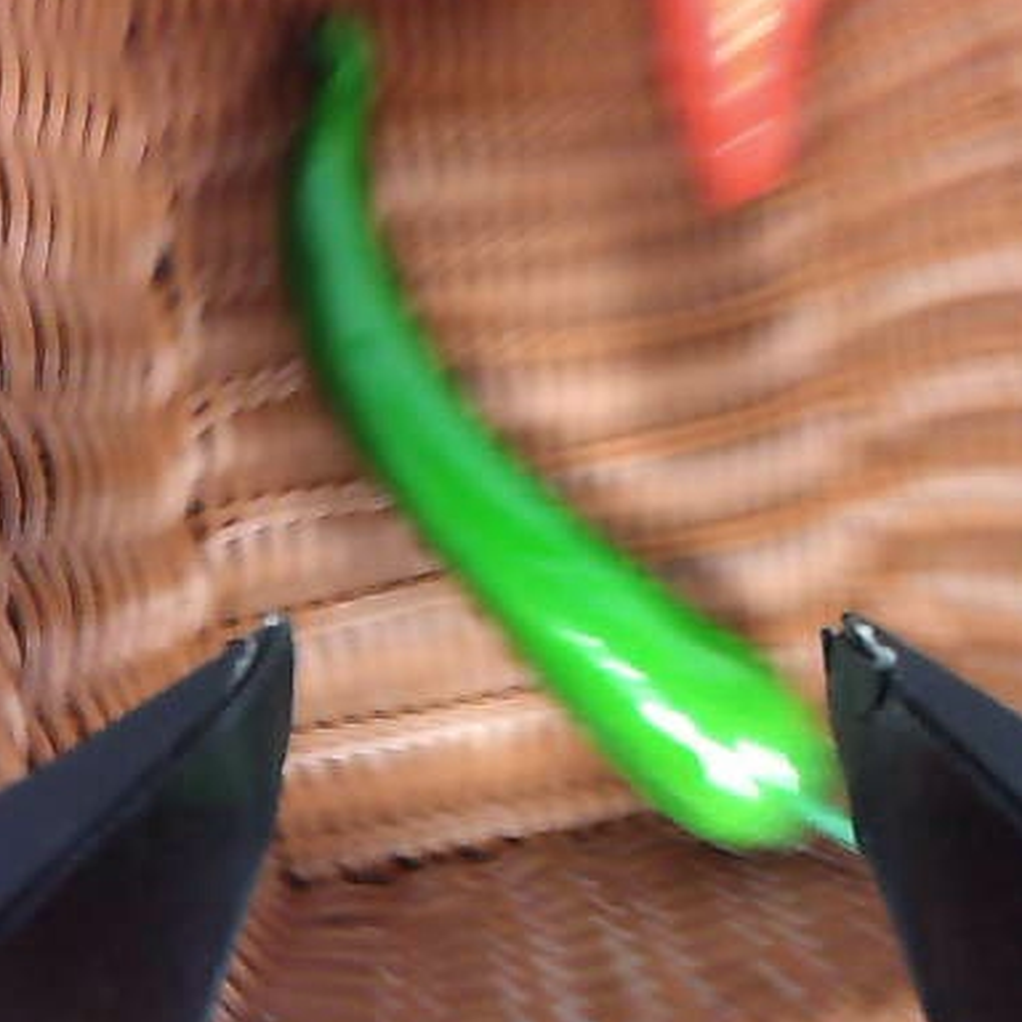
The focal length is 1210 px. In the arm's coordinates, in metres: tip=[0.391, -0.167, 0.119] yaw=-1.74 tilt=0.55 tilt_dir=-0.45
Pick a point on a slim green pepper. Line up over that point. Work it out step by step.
Slim green pepper: at (507, 522)
Spot straight below the gripper: (497, 643)
Error right in the image ≈ 0.001 m
Error up in the image ≈ 0.019 m
Image right, in the arm's axes = (cos(yaw), sin(yaw)) = (cos(-1.74), sin(-1.74)) = (-0.168, -0.986)
Image up, in the arm's axes = (-sin(yaw), cos(yaw)) = (0.986, -0.168)
Move = error right × image right + error up × image up = 0.001 × (-0.168, -0.986) + 0.019 × (0.986, -0.168) = (0.019, -0.004) m
New position = tip + move = (0.391, -0.167) + (0.019, -0.004) = (0.410, -0.171) m
Length of the move = √(0.019² + (-0.004)²) = 0.019 m
Lined up before moving (within 0.02 m)? 0.019 < 0.02, so yes
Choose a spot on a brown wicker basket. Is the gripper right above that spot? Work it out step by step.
Brown wicker basket: at (17, 307)
Spot straight below the gripper: (497, 643)
Error right in the image ≈ -0.074 m
Error up in the image ≈ 0.050 m
Image right, in the arm's axes = (cos(yaw), sin(yaw)) = (cos(-1.74), sin(-1.74)) = (-0.168, -0.986)
Image up, in the arm's axes = (-sin(yaw), cos(yaw)) = (0.986, -0.168)
Move = error right × image right + error up × image up = -0.074 × (-0.168, -0.986) + 0.050 × (0.986, -0.168) = (0.062, 0.065) m
New position = tip + move = (0.391, -0.167) + (0.062, 0.065) = (0.453, -0.102) m
Length of the move = √(0.062² + 0.065²) = 0.090 m
Lined up (within 0.02 m)? 0.090 ≥ 0.02, so no
